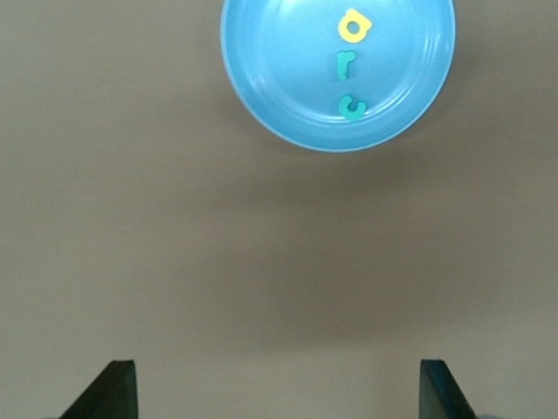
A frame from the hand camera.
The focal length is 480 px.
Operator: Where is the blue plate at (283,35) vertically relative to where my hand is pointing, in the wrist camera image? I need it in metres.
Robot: 0.175 up
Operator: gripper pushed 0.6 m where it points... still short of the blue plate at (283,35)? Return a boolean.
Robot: false
